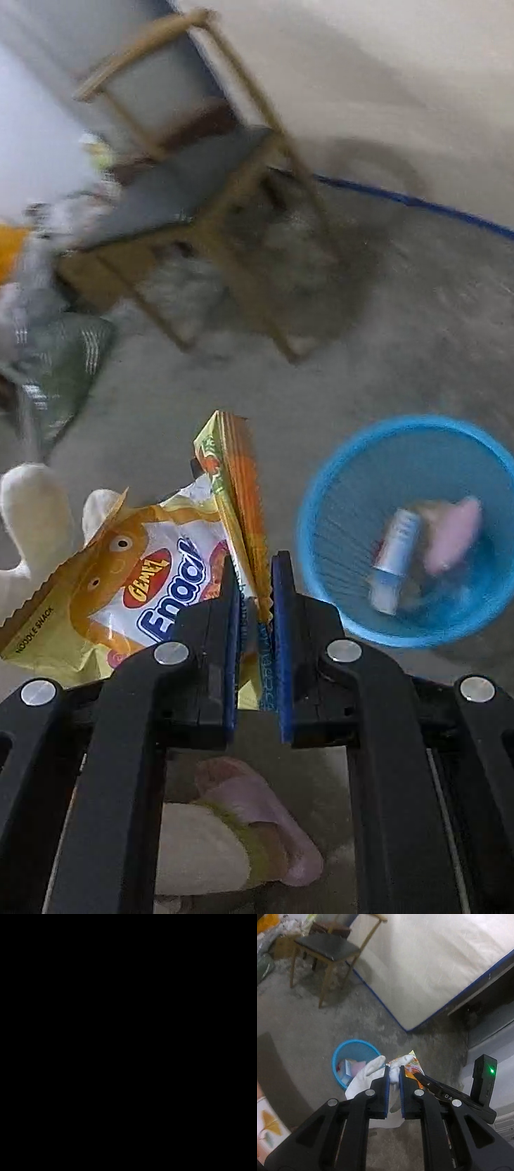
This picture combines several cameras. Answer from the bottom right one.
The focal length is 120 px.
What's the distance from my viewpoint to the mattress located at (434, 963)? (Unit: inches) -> 29.0 inches
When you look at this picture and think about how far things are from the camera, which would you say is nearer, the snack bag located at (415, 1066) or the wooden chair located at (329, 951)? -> the snack bag
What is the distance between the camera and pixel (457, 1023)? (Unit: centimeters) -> 234.8 centimeters
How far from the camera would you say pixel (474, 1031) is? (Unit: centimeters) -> 247.4 centimeters
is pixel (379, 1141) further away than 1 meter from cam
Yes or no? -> no
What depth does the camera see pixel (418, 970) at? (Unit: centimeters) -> 82.5 centimeters
